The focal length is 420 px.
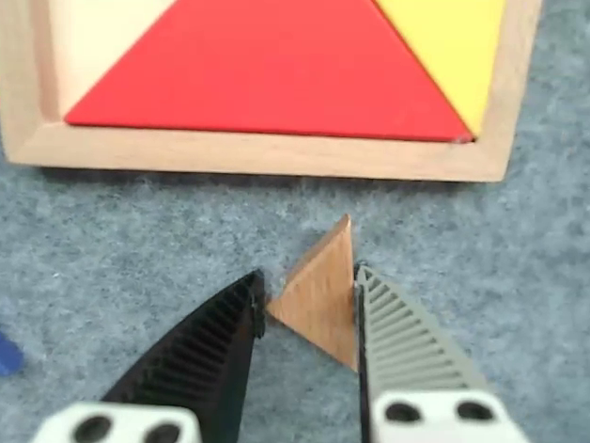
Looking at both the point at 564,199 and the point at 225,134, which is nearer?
the point at 225,134

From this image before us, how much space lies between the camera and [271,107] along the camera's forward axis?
0.098 metres

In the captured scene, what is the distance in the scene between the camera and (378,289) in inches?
4.29

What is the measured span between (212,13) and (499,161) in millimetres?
77

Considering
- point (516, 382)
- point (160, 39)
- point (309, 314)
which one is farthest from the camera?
point (516, 382)

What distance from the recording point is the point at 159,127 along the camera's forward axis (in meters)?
0.098

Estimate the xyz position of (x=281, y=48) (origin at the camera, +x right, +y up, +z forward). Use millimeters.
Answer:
(-3, 38, 95)

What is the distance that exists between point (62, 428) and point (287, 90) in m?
0.079

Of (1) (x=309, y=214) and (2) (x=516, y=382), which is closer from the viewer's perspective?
(1) (x=309, y=214)

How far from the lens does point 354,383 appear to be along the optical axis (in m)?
0.133

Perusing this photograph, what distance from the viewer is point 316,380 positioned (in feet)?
0.432

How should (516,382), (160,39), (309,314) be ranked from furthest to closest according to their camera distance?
(516,382) → (309,314) → (160,39)

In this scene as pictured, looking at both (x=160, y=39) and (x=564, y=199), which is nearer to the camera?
(x=160, y=39)

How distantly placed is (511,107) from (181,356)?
0.318 ft

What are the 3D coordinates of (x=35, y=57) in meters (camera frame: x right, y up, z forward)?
(-0.056, 0.036, 0.092)

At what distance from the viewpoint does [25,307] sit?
0.118m

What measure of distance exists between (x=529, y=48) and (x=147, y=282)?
4.49 inches

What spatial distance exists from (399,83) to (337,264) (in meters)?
0.047

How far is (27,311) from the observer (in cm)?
11.8

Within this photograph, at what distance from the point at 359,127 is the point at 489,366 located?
8.9cm

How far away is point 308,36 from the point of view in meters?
0.094

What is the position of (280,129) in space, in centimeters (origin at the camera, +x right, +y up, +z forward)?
(-0.3, 2.2, 10.0)

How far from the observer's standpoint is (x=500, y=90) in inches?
4.04
